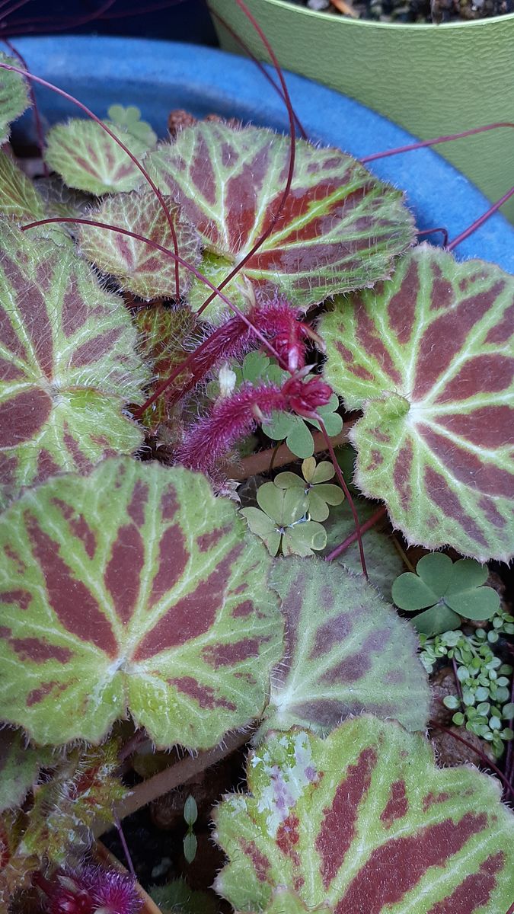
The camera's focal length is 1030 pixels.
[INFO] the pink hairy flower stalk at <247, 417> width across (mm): 8
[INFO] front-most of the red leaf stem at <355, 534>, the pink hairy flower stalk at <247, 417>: pink hairy flower stalk
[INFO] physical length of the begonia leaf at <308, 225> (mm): 61
